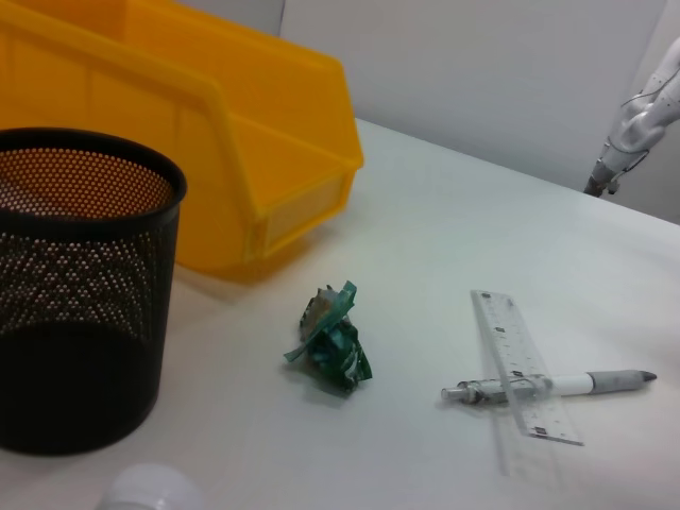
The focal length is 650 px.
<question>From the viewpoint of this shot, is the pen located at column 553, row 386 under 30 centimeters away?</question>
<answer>No.</answer>
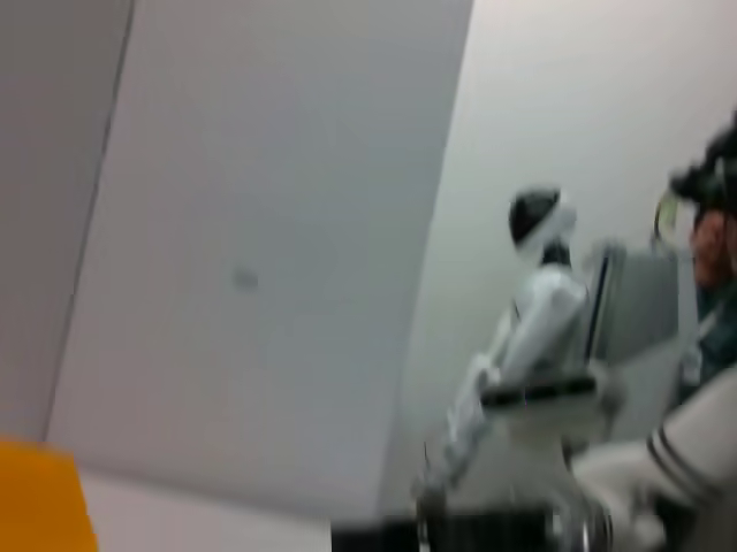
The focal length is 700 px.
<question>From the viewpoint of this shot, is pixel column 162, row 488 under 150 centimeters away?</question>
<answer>Yes.</answer>
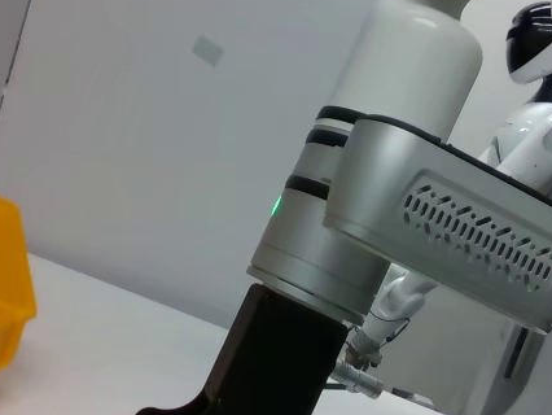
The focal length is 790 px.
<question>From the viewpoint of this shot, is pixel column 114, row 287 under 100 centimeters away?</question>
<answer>Yes.</answer>
